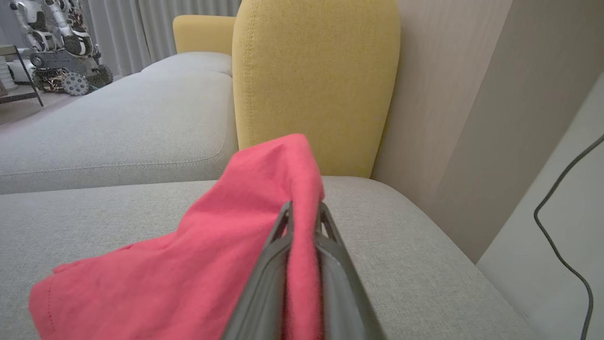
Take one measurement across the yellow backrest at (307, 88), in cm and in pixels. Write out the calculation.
True size ~ 30.1 cm
Edge pixels: (233, 88), (392, 88)
Apparent size = 392 - 233 = 159 px
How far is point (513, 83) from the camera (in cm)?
31.0
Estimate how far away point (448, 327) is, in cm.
19.9
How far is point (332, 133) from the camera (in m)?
0.467
